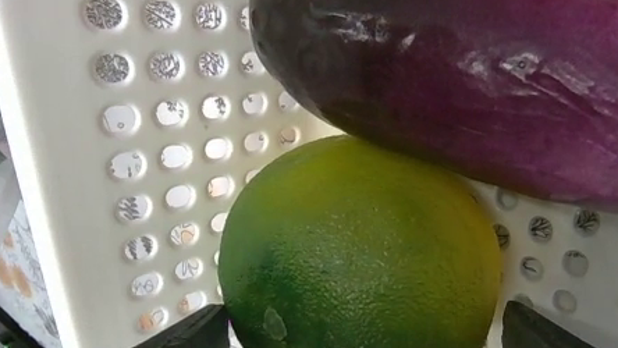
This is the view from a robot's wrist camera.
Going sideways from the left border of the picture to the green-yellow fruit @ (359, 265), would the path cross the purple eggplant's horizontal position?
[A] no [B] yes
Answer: [A]
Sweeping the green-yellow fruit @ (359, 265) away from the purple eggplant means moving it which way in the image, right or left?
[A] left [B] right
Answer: [A]
